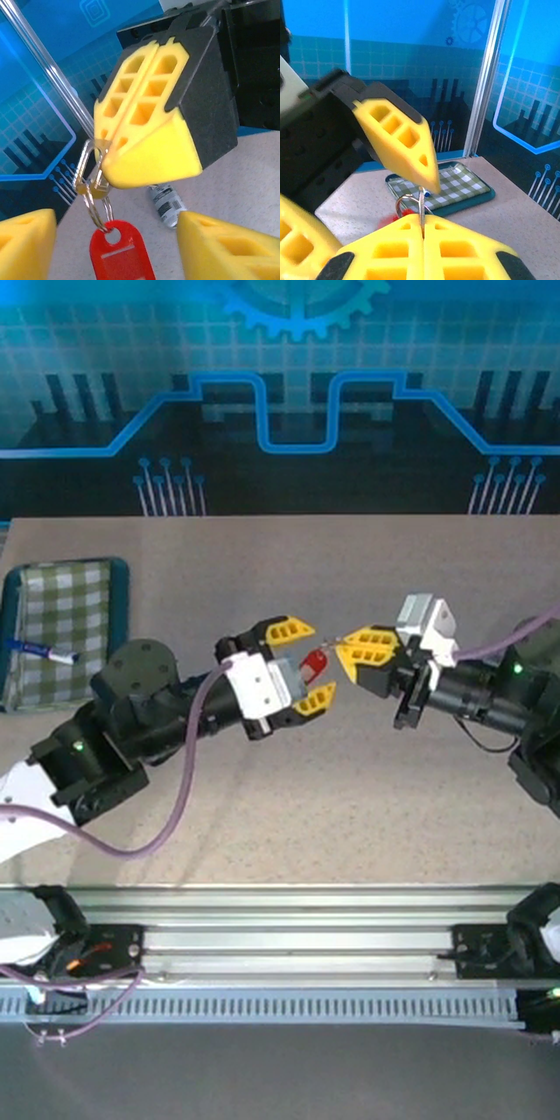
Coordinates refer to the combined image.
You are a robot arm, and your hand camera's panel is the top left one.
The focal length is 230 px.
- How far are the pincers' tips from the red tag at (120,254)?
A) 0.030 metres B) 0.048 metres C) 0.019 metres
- C
